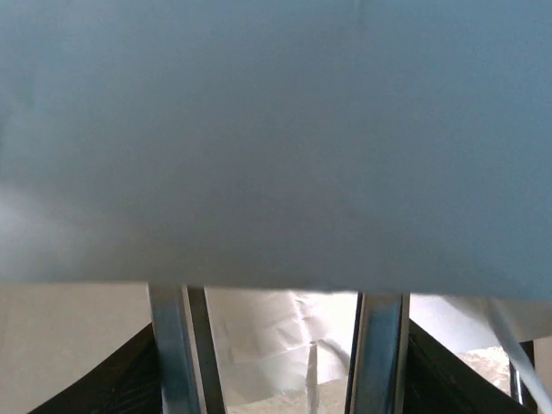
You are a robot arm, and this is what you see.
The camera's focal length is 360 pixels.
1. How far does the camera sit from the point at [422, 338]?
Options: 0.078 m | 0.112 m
0.078 m
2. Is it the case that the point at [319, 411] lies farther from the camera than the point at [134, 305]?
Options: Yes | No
No
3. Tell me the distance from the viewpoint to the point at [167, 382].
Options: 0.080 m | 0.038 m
0.080 m
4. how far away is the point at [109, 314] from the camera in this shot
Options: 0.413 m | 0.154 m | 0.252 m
0.413 m
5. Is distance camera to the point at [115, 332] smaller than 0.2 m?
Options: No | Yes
No
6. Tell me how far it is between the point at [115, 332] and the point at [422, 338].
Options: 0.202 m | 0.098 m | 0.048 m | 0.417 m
0.417 m
